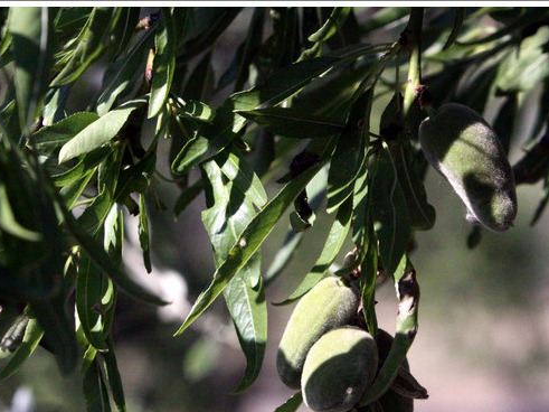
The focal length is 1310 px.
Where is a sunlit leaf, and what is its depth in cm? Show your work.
Pixel: (248, 243)
Endpoints: (177, 333), (320, 162)
Span in the image = √((320 − 177)² + (333 − 162)²) = 223 px
True span ≈ 6.0 cm
Distance = focal length × true span / span in the image = 1310 × 6.0 / 223 = 35.2 cm
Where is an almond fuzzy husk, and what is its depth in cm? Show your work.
Pixel: (471, 164)
Endpoints: (438, 108), (509, 227)
Span in the image = √((509 − 438)² + (227 − 108)²) = 139 px
True span ≈ 3.9 cm
Distance = focal length × true span / span in the image = 1310 × 3.9 / 139 = 36.8 cm
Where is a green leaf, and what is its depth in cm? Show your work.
Pixel: (248, 277)
Endpoints: (213, 160), (251, 384)
Span in the image = √((251 − 213)² + (384 − 160)²) = 227 px
True span ≈ 6.2 cm
Distance = focal length × true span / span in the image = 1310 × 6.2 / 227 = 35.8 cm
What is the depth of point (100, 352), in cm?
37.0
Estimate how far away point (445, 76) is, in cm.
51.1
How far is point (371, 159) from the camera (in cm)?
37.1
